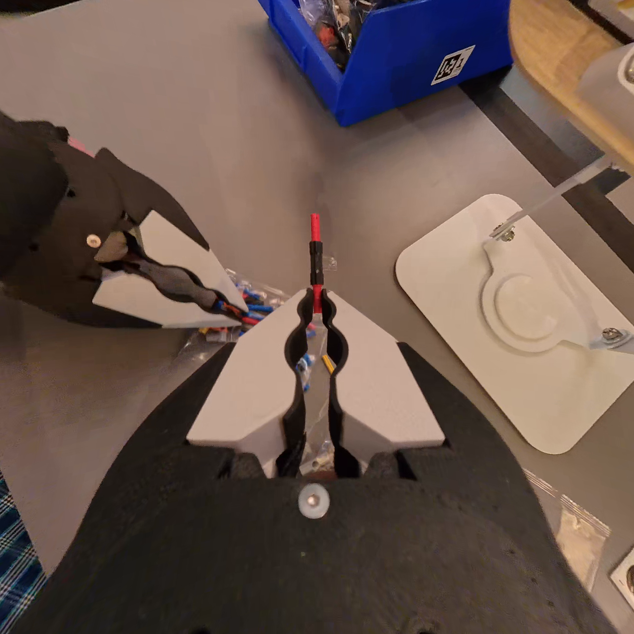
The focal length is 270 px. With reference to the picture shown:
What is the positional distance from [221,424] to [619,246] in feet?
1.42

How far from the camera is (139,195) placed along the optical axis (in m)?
0.15

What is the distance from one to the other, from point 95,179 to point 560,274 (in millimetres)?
388

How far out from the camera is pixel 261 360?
86mm

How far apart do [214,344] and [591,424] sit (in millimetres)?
342

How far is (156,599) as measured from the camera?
0.04 m

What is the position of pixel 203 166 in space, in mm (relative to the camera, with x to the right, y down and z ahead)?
(-116, -154, 272)

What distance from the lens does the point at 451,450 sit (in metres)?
0.06

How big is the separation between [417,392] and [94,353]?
0.848 ft

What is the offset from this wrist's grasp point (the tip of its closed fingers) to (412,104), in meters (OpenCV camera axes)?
(0.113, -0.236, 0.163)

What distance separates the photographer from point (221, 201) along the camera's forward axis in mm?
265

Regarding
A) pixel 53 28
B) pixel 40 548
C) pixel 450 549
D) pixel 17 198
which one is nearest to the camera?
pixel 450 549

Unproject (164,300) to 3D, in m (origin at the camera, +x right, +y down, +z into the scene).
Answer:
(-0.101, -0.011, 0.175)

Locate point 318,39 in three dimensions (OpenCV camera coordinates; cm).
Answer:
(0.1, -26.7, 25.6)

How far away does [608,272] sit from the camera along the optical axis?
28.2 cm

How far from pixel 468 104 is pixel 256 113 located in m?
0.25

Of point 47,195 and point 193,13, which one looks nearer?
point 47,195

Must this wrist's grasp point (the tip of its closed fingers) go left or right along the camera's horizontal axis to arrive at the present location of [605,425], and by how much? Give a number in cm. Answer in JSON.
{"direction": "right", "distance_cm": 26.2}

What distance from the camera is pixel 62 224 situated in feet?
0.43

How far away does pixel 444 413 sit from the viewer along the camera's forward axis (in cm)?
7.0

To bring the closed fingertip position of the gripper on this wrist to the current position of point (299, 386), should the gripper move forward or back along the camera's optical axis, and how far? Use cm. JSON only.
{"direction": "back", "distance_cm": 7.5}

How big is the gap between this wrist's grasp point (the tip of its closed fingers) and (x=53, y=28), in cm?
44.9

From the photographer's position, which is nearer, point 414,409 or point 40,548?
point 414,409

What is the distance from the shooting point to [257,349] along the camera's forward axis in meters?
0.09

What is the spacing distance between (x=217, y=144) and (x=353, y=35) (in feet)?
0.55

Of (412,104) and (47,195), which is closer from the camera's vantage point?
(47,195)

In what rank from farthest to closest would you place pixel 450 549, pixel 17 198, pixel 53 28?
1. pixel 53 28
2. pixel 17 198
3. pixel 450 549
